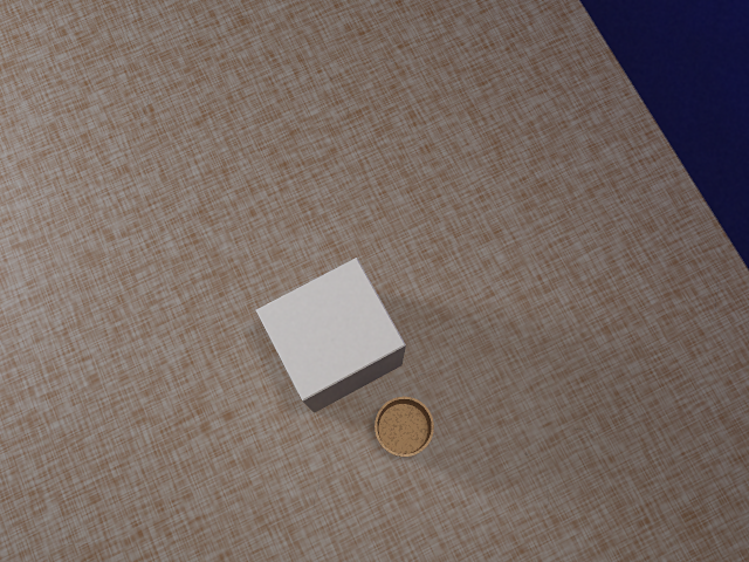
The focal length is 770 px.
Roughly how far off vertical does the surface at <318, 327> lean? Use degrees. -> 90 degrees
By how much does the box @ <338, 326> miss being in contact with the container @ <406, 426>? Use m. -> 0.018 metres
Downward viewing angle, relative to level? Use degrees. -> 75 degrees
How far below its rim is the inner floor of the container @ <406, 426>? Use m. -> 0.021 metres
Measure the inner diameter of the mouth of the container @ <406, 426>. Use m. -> 0.032 metres
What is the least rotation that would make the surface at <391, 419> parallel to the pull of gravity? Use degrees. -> 90 degrees
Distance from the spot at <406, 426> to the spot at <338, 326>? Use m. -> 0.094 metres
